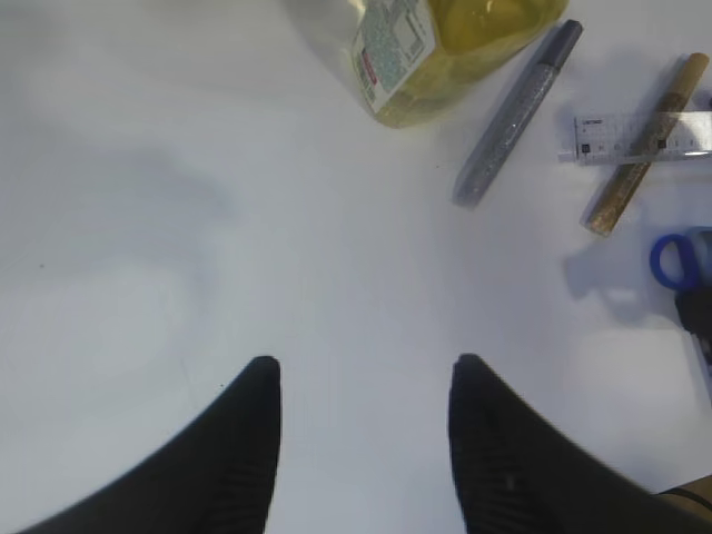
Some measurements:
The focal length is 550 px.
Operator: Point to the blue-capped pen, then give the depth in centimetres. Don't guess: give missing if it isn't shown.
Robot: missing
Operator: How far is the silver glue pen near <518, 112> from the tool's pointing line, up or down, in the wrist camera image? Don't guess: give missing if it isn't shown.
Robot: up: 3.1 centimeters
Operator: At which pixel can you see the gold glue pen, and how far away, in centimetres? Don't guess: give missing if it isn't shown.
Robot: <623, 188>, 34.0 centimeters
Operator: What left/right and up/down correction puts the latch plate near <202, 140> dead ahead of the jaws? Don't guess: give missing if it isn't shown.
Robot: missing
